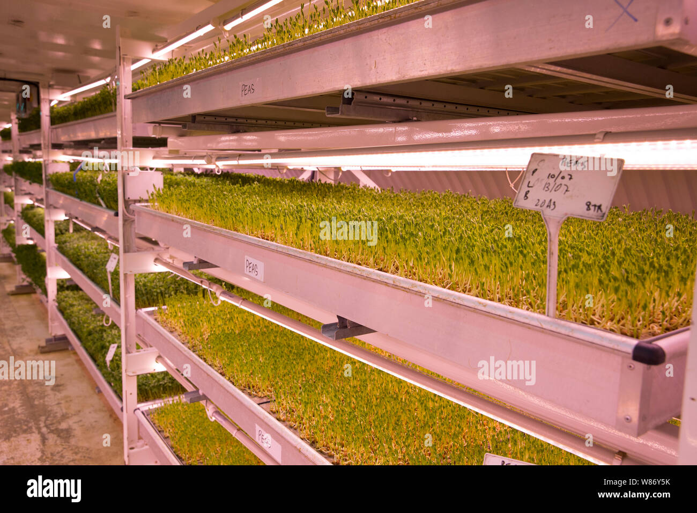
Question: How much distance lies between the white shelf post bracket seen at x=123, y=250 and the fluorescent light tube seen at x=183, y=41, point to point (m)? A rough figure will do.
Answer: around 0.9 meters

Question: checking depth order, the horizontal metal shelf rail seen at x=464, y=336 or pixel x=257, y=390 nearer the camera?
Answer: the horizontal metal shelf rail seen at x=464, y=336

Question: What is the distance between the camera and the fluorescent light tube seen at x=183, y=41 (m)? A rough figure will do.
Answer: around 2.7 meters

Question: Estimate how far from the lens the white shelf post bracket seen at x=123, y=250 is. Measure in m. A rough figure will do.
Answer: around 3.0 meters

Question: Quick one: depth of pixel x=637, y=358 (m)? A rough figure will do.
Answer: around 1.2 meters

